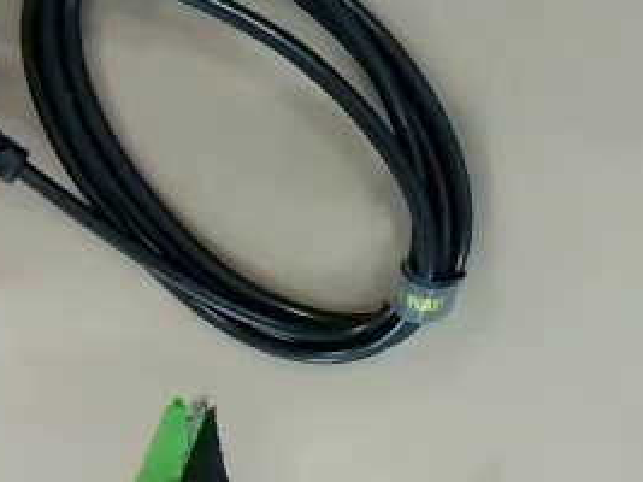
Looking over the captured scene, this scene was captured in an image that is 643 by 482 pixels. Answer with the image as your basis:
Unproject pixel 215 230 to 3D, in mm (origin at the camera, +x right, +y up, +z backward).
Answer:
(-33, 3, -268)

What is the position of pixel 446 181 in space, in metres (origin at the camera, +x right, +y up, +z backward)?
(0.034, 0.016, -0.239)

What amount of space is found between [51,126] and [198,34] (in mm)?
54

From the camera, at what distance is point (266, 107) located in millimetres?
251

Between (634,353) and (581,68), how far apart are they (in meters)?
0.09

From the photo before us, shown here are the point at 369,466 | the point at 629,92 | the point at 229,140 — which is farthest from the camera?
the point at 369,466

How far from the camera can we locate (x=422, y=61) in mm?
238

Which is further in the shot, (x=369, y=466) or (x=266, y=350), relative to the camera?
(x=369, y=466)

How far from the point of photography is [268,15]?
0.24 m

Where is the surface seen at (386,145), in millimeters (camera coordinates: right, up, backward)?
(17, 25, -230)

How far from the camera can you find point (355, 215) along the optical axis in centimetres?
25.9

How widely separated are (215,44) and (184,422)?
0.14 m

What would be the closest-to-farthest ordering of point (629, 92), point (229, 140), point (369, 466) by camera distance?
point (629, 92) → point (229, 140) → point (369, 466)

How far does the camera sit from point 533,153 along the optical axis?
243mm

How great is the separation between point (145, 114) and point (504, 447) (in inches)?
6.20

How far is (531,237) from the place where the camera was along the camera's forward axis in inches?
9.96

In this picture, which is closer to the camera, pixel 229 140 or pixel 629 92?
pixel 629 92

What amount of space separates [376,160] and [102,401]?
0.435 feet

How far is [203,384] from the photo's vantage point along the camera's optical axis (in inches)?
11.44

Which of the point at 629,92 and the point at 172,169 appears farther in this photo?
the point at 172,169

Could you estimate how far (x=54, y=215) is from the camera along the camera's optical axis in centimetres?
27.6

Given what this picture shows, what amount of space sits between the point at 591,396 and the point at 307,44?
0.14 m

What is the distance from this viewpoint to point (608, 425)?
0.27 m
